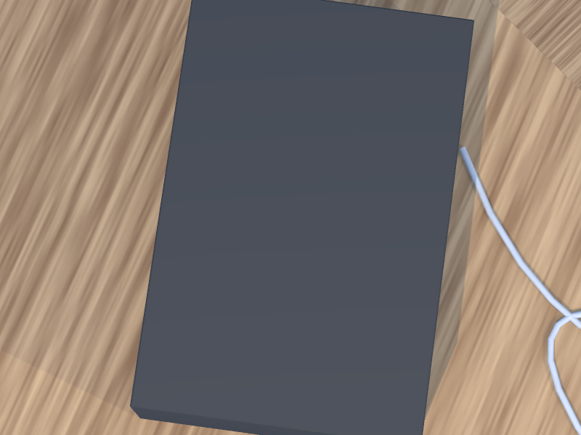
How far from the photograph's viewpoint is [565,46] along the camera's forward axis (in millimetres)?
1037

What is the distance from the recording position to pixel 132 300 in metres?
1.011

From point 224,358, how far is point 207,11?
6.72 inches

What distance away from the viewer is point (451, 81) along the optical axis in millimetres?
953

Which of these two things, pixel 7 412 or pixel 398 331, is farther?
pixel 7 412

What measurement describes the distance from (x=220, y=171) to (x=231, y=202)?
1.6 cm

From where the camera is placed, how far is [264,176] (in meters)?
0.944

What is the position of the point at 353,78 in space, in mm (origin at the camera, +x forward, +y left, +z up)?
(953, -31, 68)

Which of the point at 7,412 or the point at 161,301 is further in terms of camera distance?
the point at 7,412

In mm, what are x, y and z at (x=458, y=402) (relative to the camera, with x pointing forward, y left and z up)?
(1003, -86, -95)

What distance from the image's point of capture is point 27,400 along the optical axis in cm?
100.1

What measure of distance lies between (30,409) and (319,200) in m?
0.191

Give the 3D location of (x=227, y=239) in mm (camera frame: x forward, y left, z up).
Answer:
(938, 30, -11)

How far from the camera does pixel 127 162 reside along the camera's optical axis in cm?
102.4

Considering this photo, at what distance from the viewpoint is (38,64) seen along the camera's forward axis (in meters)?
1.032

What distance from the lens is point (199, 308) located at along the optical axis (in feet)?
3.059

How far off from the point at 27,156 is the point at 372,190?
195mm

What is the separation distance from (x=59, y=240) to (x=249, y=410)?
158 mm

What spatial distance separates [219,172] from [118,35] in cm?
13.1

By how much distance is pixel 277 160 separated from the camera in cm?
94.6
